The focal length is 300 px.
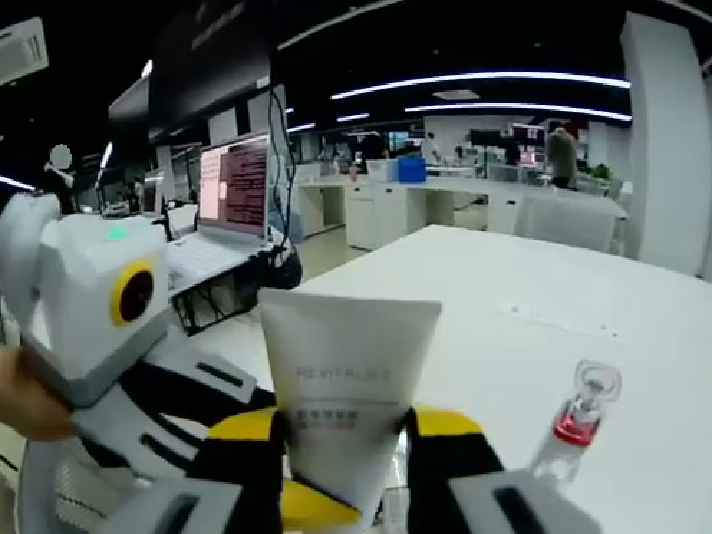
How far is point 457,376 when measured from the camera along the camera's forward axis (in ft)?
1.29

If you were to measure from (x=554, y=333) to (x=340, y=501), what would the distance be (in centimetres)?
51.1

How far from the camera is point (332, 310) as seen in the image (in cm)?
9.9

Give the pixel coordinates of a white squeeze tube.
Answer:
(349,365)

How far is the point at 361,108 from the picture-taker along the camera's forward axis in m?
5.08

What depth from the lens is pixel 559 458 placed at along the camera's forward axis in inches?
5.46

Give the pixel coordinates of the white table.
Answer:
[696, 365]

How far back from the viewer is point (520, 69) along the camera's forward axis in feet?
10.66

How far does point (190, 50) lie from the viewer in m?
0.46

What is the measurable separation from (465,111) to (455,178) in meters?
2.71

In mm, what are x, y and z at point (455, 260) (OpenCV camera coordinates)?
(284, -19, 826)

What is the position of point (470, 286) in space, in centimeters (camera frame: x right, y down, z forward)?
(26.6, 4.4, 66.5)

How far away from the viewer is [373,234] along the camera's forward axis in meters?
3.09

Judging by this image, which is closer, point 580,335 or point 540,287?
point 580,335

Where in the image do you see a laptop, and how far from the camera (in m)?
[234,185], 0.638 m

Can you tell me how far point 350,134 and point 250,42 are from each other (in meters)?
5.27

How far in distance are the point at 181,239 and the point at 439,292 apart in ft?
2.26

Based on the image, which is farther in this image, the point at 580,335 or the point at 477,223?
the point at 477,223

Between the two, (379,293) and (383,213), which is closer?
(379,293)

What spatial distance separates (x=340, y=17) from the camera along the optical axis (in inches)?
91.84
